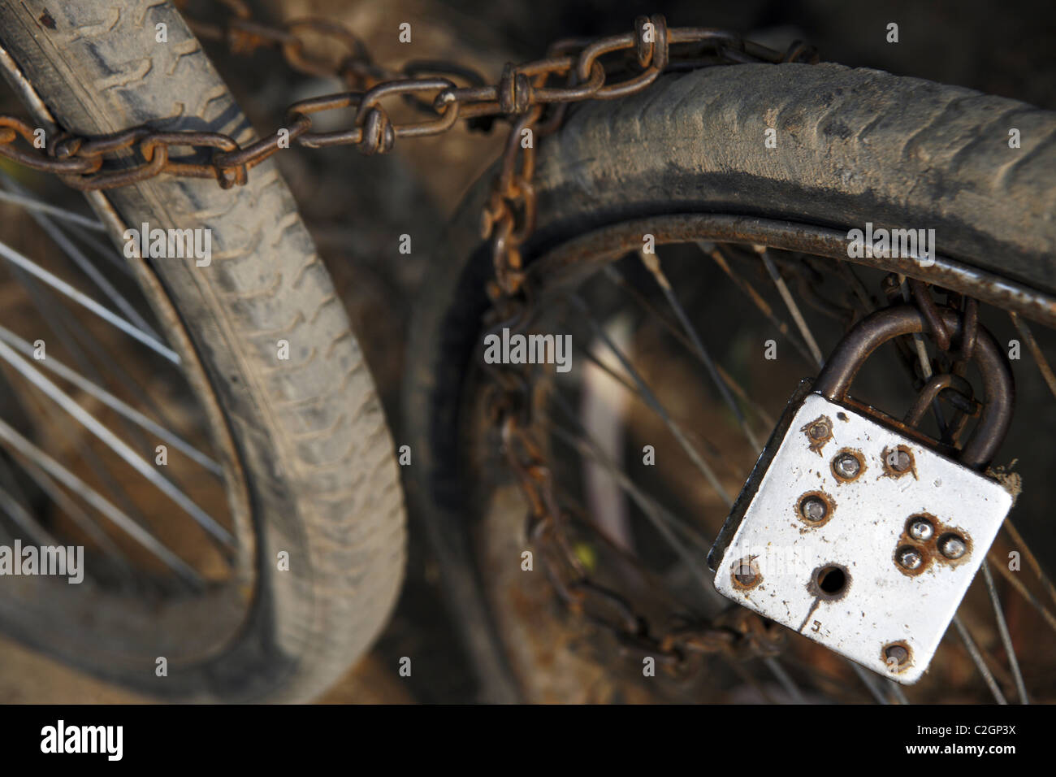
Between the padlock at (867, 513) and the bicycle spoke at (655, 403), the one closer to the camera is the padlock.
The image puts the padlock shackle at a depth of 0.35 m.
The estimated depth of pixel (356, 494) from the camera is 0.50 m.
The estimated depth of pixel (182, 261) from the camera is 0.44 m.
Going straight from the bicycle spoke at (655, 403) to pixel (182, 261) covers 0.19 m.
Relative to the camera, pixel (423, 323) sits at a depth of 0.55 m.
